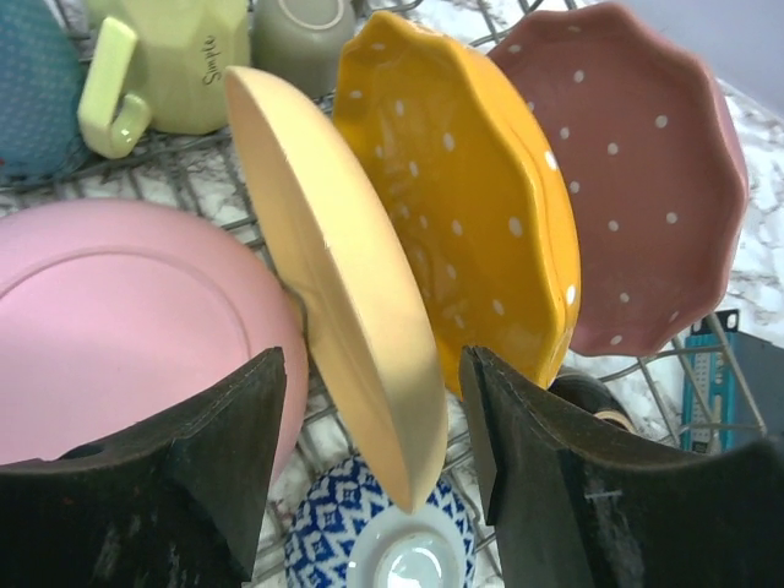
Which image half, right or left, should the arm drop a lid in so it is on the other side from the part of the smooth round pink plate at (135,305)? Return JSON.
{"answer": "right"}
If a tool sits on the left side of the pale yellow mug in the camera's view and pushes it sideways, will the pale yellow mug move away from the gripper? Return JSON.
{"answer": "no"}
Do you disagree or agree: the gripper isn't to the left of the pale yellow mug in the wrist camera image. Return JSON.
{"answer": "agree"}
